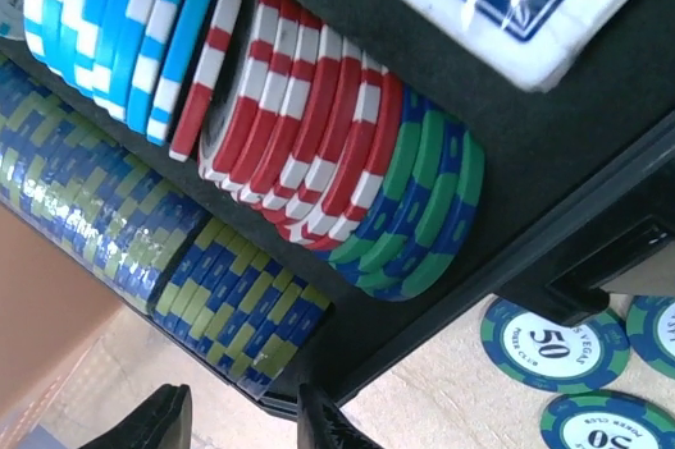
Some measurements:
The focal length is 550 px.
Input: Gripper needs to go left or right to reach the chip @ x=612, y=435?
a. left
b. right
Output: b.
